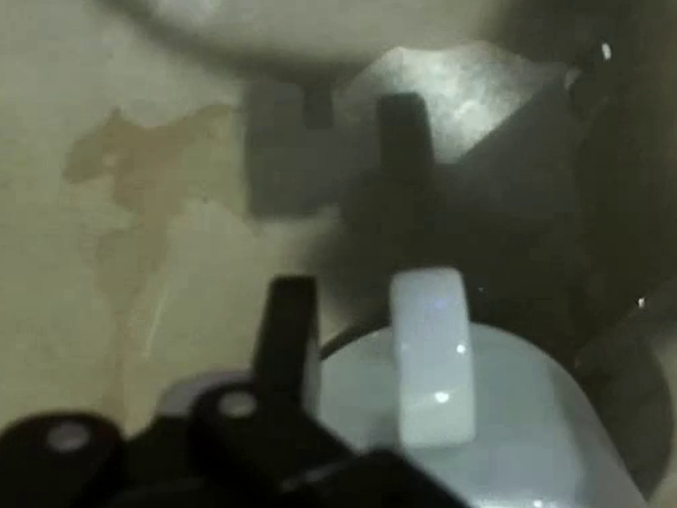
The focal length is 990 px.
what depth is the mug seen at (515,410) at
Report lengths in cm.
Around 19.0 cm
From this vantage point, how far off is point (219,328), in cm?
Around 23.4 cm
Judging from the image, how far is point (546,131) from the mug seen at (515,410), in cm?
Around 6.1 cm
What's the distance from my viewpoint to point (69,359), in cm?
Around 23.9 cm
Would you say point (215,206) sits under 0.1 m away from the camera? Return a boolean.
False
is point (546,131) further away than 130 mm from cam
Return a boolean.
True
